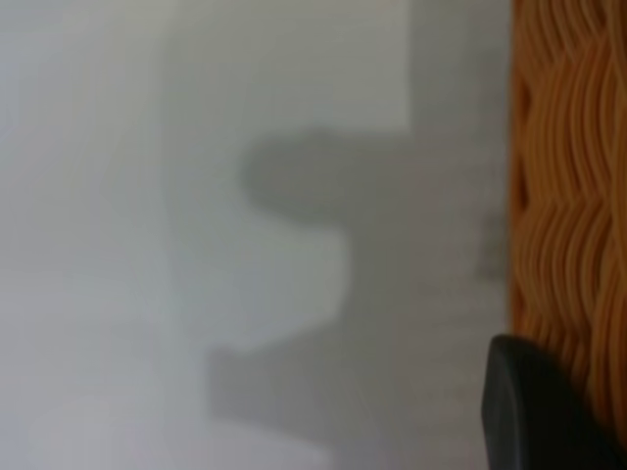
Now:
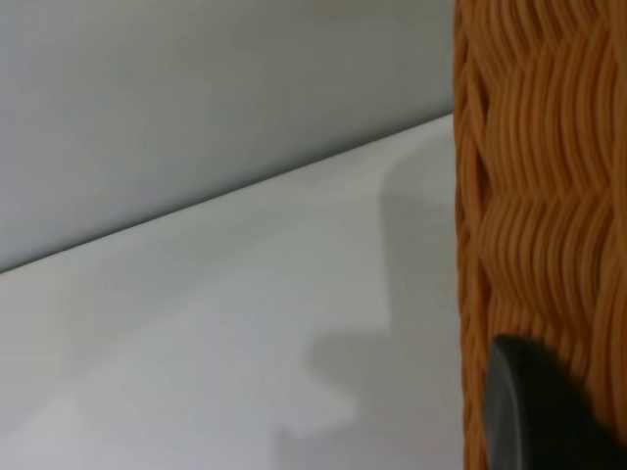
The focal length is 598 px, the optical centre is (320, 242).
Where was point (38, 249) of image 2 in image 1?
out of view
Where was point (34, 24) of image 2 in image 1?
out of view
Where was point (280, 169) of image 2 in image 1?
out of view
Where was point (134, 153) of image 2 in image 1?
out of view
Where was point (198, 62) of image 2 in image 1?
out of view
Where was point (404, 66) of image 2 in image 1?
out of view
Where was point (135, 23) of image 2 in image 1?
out of view
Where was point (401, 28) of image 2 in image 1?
out of view
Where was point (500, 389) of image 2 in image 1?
on the gripper
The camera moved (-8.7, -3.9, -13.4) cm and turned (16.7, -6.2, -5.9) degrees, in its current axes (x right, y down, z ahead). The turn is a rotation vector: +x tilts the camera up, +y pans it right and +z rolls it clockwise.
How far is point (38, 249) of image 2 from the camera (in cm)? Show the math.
Same point in image 1: out of view, so can't triangulate
Depth by eye ≈ 45.1 cm
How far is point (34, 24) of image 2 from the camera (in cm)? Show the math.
Same point in image 1: out of view, so can't triangulate
Depth by eye ≈ 29.7 cm
